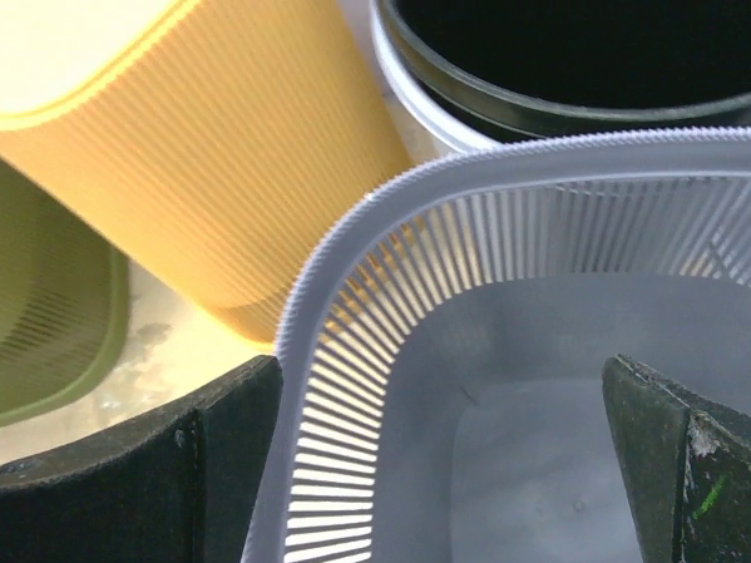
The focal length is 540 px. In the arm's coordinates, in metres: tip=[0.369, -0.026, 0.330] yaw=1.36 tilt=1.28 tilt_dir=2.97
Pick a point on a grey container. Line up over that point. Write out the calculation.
Grey container: pixel (740, 256)
Going straight down, the gripper lands at: (504, 472)
Error right in the image ≈ 0.121 m
Error up in the image ≈ 0.070 m
Image right, in the arm's axes = (cos(yaw), sin(yaw)) = (cos(1.36), sin(1.36)) = (0.209, 0.978)
Image up, in the arm's axes = (-sin(yaw), cos(yaw)) = (-0.978, 0.209)
Move = error right × image right + error up × image up = 0.121 × (0.209, 0.978) + 0.070 × (-0.978, 0.209) = (-0.043, 0.133) m
New position = tip + move = (0.369, -0.026) + (-0.043, 0.133) = (0.326, 0.107) m
Distance to move = √((-0.043)² + 0.133²) = 0.140 m
Lined up to begin with (within 0.02 m)? 0.140 ≥ 0.02, so no
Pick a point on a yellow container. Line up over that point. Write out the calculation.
Yellow container: pixel (187, 113)
Going straight down, the gripper lands at: (504, 472)
Error right in the image ≈ -0.137 m
Error up in the image ≈ 0.151 m
Image right, in the arm's axes = (cos(yaw), sin(yaw)) = (cos(1.36), sin(1.36)) = (0.209, 0.978)
Image up, in the arm's axes = (-sin(yaw), cos(yaw)) = (-0.978, 0.209)
Move = error right × image right + error up × image up = -0.137 × (0.209, 0.978) + 0.151 × (-0.978, 0.209) = (-0.176, -0.102) m
New position = tip + move = (0.369, -0.026) + (-0.176, -0.102) = (0.193, -0.128) m
Distance to move = √((-0.176)² + (-0.102)²) = 0.203 m
Lined up to begin with (within 0.02 m)? 0.203 ≥ 0.02, so no
